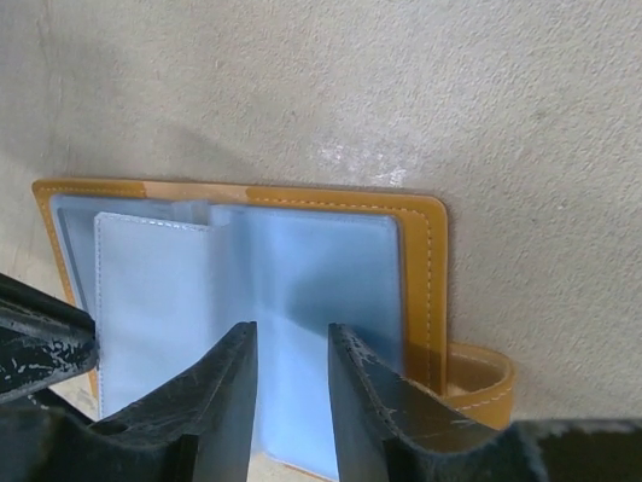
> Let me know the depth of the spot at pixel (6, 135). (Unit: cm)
20.5 centimetres
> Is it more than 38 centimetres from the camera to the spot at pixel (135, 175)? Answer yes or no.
No
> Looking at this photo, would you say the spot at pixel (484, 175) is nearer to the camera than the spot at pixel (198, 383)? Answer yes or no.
No
